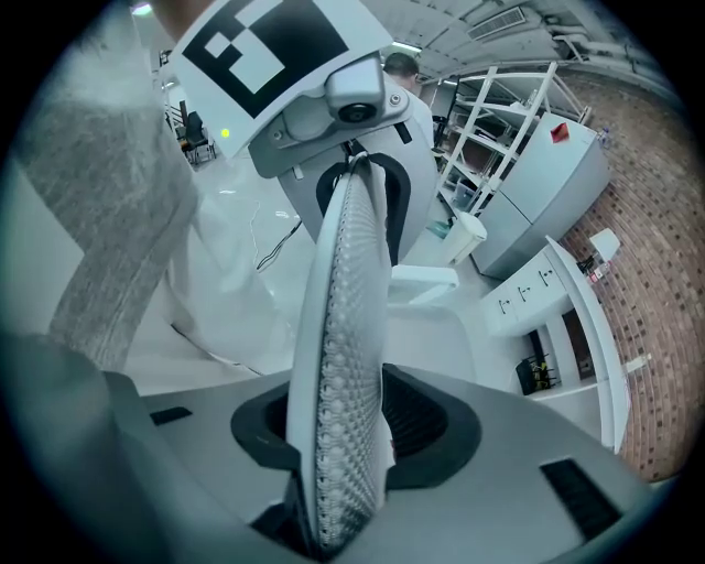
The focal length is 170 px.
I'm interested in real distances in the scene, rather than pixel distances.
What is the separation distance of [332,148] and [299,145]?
0.80 inches

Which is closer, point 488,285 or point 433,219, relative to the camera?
point 488,285

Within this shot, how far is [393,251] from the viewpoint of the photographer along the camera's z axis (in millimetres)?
136

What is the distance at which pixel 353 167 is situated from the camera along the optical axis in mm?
97

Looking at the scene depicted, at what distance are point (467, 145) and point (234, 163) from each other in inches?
139.84

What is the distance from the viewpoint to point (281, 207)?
1.42m

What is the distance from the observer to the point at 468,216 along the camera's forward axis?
1212 millimetres

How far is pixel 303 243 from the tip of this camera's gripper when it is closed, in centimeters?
122.5

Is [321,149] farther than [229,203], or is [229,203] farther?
[229,203]

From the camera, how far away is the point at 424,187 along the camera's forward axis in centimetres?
9.8

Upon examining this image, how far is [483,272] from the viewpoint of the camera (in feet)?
4.50

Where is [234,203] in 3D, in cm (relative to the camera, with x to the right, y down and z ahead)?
(-123.2, -81.4, 136.8)

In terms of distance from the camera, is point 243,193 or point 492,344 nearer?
point 492,344

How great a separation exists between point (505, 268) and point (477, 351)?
35.80 inches

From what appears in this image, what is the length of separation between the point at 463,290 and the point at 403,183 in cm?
147.6

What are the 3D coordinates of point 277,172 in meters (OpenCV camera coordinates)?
(-0.051, -0.073, 0.091)

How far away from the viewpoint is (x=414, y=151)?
0.08 m

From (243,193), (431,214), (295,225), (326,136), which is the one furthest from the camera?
(431,214)

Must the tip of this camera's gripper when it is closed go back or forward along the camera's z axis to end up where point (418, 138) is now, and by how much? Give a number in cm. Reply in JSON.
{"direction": "back", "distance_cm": 3.0}

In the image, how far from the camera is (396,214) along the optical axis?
114 millimetres

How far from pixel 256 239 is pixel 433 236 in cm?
166.1

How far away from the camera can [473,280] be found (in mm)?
1359

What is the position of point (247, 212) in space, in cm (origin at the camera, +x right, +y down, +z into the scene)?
(-100.9, -66.6, 131.9)

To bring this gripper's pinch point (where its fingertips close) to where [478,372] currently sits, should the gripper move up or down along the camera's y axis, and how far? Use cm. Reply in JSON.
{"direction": "down", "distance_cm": 56.3}

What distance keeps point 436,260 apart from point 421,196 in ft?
4.83

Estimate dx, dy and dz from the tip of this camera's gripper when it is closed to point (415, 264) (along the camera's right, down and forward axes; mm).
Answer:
(501, -204, 1203)

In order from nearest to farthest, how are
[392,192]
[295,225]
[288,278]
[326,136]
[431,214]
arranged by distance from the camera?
[326,136] < [392,192] < [288,278] < [295,225] < [431,214]
